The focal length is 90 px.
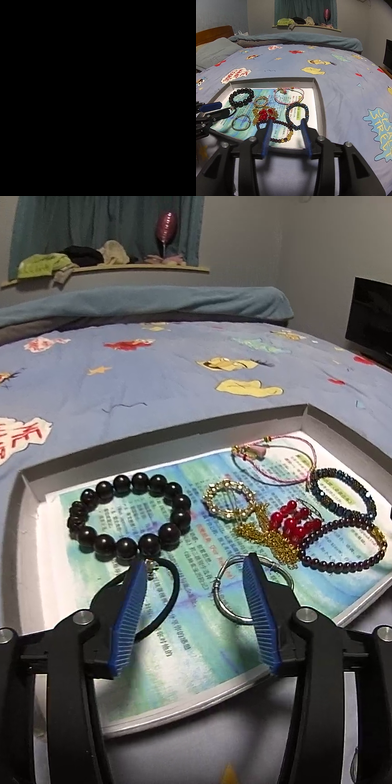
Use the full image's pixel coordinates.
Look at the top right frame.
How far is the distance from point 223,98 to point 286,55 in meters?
0.484

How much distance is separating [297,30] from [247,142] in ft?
7.629

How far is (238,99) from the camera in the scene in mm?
239

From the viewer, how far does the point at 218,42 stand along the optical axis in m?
0.708

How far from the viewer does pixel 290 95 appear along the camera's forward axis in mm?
243

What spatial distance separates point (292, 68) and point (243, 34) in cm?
190.9

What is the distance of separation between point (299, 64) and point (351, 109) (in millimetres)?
325

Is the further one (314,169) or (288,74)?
(288,74)

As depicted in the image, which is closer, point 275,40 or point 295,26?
point 275,40

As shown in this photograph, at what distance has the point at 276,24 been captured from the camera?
1.643 m

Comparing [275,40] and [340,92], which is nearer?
[340,92]

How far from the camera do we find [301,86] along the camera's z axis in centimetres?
26.2

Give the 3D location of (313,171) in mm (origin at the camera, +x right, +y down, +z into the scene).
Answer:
(32, 107, 102)

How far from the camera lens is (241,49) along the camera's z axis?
87.4 cm

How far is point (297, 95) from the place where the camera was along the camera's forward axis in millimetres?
240

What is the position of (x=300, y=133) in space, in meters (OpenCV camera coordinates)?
(0.013, 0.063, 0.158)

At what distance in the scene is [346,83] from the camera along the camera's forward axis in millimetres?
289
